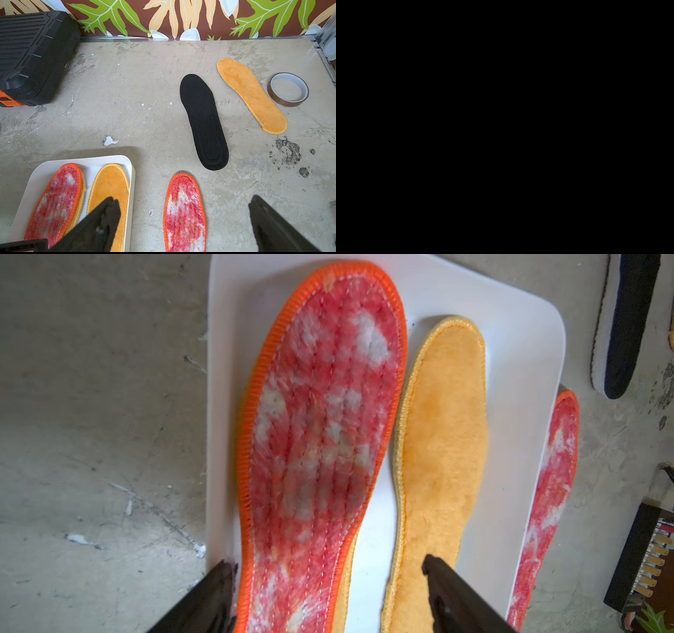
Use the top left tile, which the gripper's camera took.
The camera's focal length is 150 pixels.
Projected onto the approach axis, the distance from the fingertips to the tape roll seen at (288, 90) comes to 30.0 cm.
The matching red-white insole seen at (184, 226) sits 19.5 cm from the gripper's fingertips.
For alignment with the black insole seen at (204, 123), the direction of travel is right.
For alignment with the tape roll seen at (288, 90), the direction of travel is right.
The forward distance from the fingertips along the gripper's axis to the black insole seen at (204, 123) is 23.2 cm.
